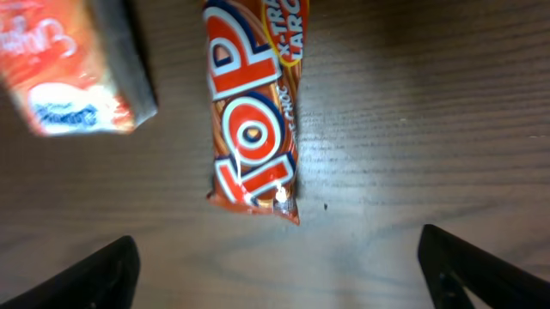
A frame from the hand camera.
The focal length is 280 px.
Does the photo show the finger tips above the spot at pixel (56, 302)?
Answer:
Yes.
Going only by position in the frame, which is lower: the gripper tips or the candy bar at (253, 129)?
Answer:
The gripper tips.
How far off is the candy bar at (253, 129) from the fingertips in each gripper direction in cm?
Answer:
0.8cm left, 3.3cm up, 3.7cm forward.
